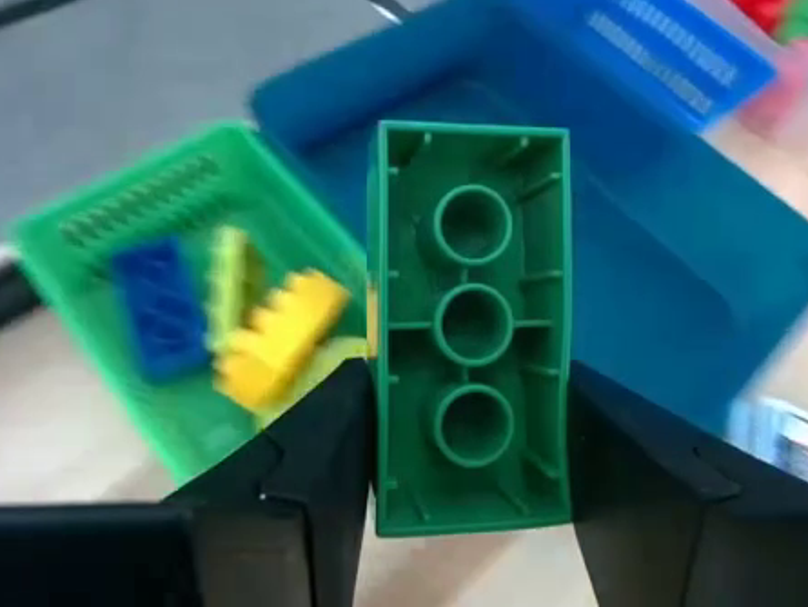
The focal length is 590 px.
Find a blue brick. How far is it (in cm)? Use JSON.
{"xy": [149, 269], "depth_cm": 27.5}
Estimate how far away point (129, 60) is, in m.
1.54
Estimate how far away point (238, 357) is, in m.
0.24
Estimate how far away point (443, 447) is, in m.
0.09
